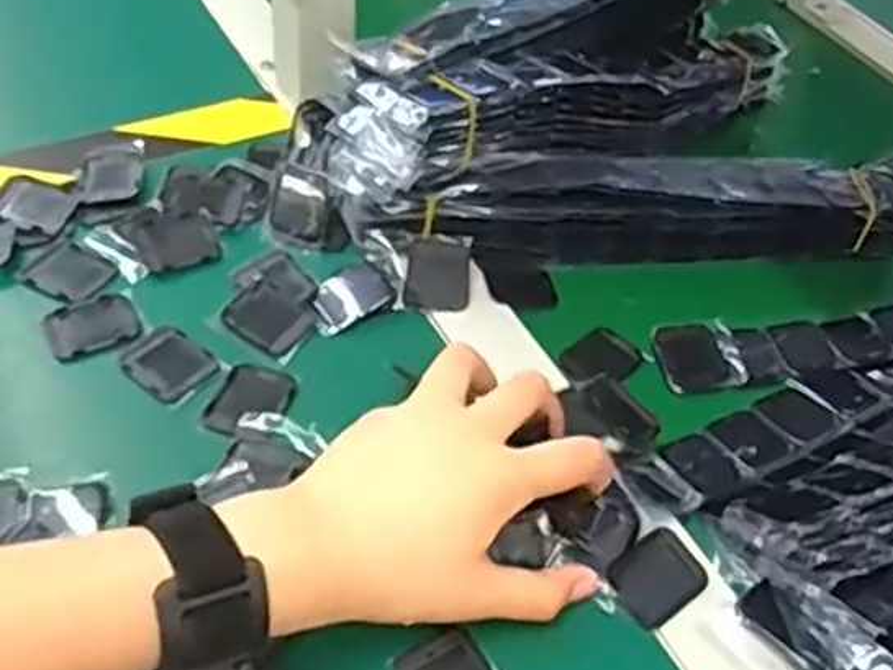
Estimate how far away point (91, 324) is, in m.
0.490
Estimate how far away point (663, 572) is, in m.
0.430
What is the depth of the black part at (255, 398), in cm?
47.0
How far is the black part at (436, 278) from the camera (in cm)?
54.2
